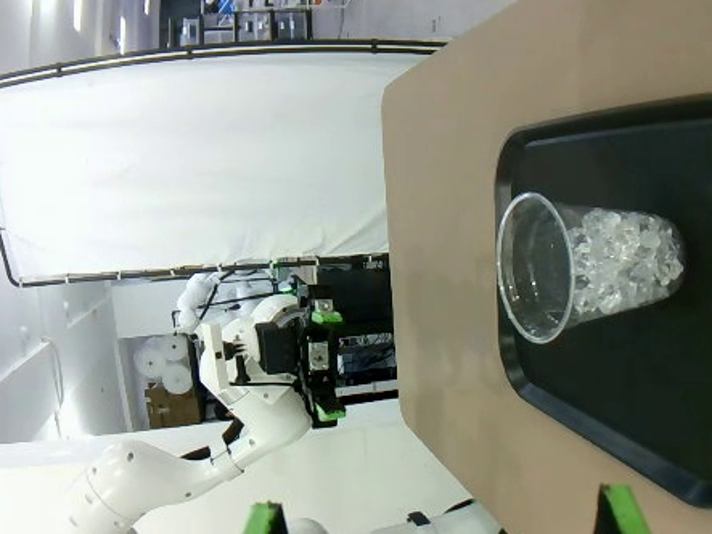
Which of point (105, 354) and point (465, 5) is at the front, depth-wise? Answer: point (465, 5)
What's the distance to point (163, 121) from the camera position? [feet] Roughly is fine. Answer: 8 feet
Point (7, 475) is less than 3 feet from camera, true? Answer: no
Does the camera see point (277, 238) at a greater distance than point (367, 496)? Answer: yes
how far point (163, 121) from point (167, 467)
[feet] Roughly is fine. Answer: 6 feet
